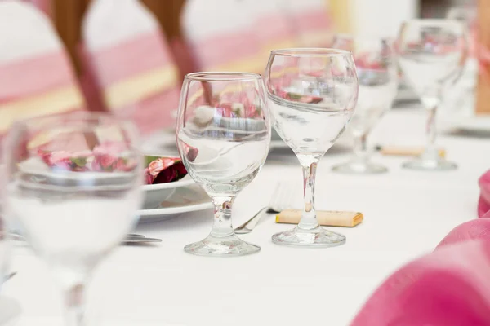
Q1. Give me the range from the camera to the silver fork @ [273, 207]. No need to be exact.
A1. 115 cm.

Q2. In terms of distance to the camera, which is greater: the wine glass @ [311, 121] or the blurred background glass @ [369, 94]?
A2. The blurred background glass.

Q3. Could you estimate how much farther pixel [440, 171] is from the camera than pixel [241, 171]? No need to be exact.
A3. 38 cm.

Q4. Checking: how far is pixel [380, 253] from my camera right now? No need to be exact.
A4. 101 cm.

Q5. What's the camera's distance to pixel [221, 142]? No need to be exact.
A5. 98 cm.

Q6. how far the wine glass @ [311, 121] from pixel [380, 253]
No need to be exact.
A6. 12 cm.

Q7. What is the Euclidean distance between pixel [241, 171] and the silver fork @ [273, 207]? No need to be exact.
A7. 17 cm.

